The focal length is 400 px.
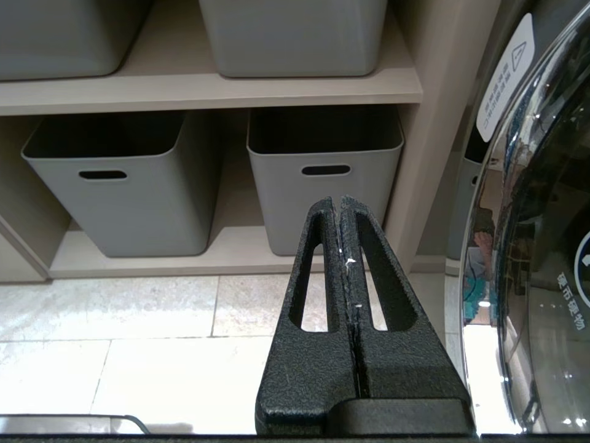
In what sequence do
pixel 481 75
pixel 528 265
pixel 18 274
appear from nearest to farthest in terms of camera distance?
1. pixel 528 265
2. pixel 481 75
3. pixel 18 274

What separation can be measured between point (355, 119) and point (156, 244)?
48.8 cm

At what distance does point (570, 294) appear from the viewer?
25.3 cm

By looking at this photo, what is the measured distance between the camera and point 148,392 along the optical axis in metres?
0.742

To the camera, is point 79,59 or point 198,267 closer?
point 79,59

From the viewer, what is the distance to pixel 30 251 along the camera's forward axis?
0.817 metres

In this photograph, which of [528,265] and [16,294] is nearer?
[528,265]

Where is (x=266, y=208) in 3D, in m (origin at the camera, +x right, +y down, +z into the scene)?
(-0.053, -0.024, 0.738)

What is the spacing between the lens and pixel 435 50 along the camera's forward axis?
47.0 centimetres

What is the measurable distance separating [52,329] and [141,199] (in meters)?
0.362

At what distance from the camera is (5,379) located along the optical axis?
769mm

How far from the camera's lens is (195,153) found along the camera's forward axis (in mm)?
776

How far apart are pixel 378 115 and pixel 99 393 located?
2.401 feet

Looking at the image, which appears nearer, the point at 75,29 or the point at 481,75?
the point at 481,75

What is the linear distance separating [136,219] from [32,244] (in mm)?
238

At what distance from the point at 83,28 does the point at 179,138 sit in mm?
203

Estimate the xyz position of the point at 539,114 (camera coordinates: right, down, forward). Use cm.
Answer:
(16.5, -7.2, 26.5)

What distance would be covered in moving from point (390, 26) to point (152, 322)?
714 millimetres

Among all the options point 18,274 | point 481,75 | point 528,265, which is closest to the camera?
point 528,265

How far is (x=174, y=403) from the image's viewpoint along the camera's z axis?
0.727m

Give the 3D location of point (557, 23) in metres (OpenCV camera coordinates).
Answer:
(0.162, -0.123, 0.242)

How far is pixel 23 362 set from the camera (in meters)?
0.791

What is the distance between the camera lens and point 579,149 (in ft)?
0.790
